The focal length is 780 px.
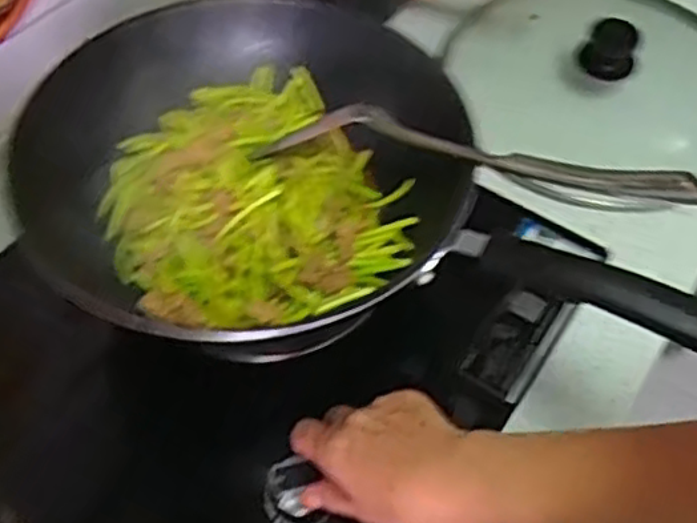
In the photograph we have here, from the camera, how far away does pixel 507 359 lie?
623 millimetres

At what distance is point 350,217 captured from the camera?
59.5 centimetres

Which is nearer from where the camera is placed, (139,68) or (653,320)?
(653,320)

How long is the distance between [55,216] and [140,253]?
0.156m

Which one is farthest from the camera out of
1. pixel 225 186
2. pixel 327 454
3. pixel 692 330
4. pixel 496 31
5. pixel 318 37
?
pixel 496 31

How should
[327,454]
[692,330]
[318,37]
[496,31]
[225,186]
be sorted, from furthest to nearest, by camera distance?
[496,31]
[318,37]
[225,186]
[327,454]
[692,330]

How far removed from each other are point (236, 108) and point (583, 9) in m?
0.436

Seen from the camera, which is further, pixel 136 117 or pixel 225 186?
pixel 136 117

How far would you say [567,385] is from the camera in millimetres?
620

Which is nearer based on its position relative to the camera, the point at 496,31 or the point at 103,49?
the point at 103,49

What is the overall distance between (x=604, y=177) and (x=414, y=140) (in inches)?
5.45

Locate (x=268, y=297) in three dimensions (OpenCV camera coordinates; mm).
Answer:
(-56, 25, 541)

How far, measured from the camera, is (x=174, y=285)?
1.824ft

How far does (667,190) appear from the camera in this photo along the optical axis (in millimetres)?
467

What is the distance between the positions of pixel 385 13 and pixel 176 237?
1.386ft

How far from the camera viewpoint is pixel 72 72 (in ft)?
2.135

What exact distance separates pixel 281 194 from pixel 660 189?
26.3 centimetres

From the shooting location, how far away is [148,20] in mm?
639

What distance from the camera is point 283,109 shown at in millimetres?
665

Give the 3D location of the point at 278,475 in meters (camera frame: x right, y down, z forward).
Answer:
(-0.049, 0.149, 0.549)

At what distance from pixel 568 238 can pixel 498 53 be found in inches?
10.48

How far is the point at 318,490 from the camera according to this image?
524 mm

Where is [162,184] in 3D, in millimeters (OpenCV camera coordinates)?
(-144, -60, 603)
